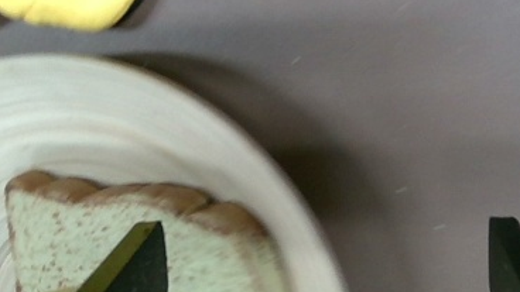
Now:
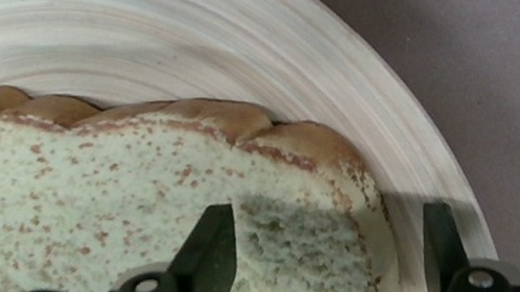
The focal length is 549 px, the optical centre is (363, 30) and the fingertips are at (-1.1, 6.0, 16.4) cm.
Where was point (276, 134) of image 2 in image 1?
[206, 211]
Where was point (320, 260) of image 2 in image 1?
out of view
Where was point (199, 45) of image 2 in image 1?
[163, 149]
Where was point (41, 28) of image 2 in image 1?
[63, 133]
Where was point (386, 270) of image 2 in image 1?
out of view
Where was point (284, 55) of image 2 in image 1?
[214, 158]
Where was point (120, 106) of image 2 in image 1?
[112, 186]
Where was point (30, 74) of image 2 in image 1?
[55, 162]
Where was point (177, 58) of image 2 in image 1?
[149, 156]
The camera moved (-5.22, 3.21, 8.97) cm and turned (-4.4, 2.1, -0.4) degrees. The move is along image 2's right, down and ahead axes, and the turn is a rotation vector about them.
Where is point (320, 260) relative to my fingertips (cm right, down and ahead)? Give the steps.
Same point in image 1: out of view, so can't triangulate
Estimated depth ≈ 15.9 cm
Right of the camera = (x − centre x) × depth / focal length = (320 − 363) × 15.9 / 549 = -1.2 cm
Down from the camera = (y − centre y) × depth / focal length = (260 − 30) × 15.9 / 549 = 6.7 cm
Offset = (right, down, depth) − fingertips = (-1.2, 6.7, 15.9) − (-1.1, 6.0, 16.4) = (-0.1, 0.7, -0.5) cm
Would closing now pinch that exact spot? yes
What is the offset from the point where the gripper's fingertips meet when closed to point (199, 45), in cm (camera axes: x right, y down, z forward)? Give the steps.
Same point in image 1: (163, 149)
Lens distortion: small
With the camera's turn undone = (163, 149) rotated by (4.4, -2.1, 0.4) degrees = (142, 105)
Shift in y = 105 − 45 = 60 px
Pixels from centre = 105 − 30 = 75 px
Depth = (focal length × move down − pixels from centre × move ahead) / shift = (549 × 3.21 − 75 × 8.97) / 60 = (1762.29 − 672.75) / 60 = 1089.54 / 60 = 18.2 cm
Right of the camera = (x − centre x) × depth / focal length = (199 − 363) × 18.2 / 549 = -5.4 cm
Down from the camera = (y − centre y) × depth / focal length = (45 − 30) × 18.2 / 549 = 0.5 cm
Offset = (right, down, depth) − fingertips = (-5.4, 0.5, 18.2) − (-1.1, 6.0, 16.4) = (-4.3, -5.5, 1.8) cm
Would closing now pinch that exact spot? no
